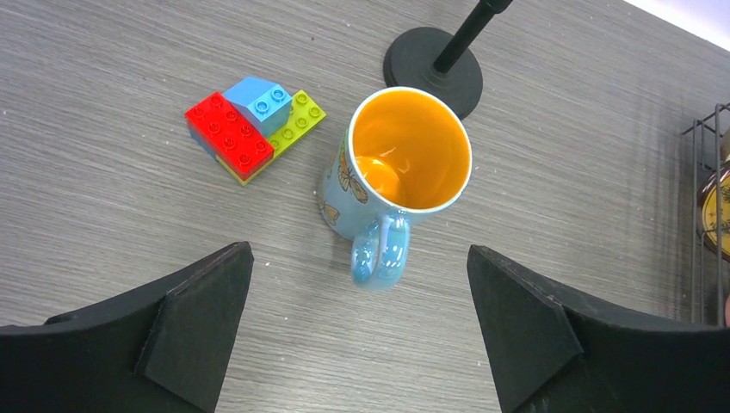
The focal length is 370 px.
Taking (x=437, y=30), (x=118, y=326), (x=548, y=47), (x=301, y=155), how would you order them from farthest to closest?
1. (x=548, y=47)
2. (x=437, y=30)
3. (x=301, y=155)
4. (x=118, y=326)

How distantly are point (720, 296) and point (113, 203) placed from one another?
59.5 cm

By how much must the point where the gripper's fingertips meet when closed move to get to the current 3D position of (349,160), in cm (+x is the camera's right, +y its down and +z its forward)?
(-0.6, -4.6, 7.2)

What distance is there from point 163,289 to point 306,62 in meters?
0.31

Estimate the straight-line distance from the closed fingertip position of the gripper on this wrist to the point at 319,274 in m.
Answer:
0.17

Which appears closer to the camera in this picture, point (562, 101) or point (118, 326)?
point (118, 326)

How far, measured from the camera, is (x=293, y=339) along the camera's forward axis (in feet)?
0.95

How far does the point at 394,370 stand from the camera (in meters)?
0.30

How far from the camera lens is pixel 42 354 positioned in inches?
2.11

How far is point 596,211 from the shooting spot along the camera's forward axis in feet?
1.36

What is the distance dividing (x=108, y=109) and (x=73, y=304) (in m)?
0.15

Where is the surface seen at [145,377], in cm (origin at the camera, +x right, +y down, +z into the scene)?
(-4.7, 3.6, 7.8)

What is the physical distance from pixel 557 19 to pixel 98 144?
53.2cm

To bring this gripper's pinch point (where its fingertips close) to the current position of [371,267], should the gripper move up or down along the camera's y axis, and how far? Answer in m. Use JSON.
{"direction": "down", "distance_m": 0.024}

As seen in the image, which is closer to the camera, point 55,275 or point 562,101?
point 55,275

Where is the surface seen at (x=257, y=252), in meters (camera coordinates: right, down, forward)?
(-0.086, 0.036, 0.299)

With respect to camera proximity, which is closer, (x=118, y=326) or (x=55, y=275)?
(x=118, y=326)

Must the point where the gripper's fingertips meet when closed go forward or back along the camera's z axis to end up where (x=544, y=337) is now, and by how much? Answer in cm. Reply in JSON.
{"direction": "back", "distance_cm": 6.3}

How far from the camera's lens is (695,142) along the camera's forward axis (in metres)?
0.49

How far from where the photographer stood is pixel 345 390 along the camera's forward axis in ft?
0.95

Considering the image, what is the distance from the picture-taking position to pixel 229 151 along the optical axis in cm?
27.6

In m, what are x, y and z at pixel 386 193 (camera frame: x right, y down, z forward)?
(0.019, -0.013, 0.337)

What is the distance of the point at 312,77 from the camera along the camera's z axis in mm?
354

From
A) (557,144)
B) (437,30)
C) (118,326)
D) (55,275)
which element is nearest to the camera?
(118,326)

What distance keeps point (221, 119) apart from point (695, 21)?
0.70m

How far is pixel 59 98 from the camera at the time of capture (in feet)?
0.94

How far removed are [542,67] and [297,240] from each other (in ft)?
1.19
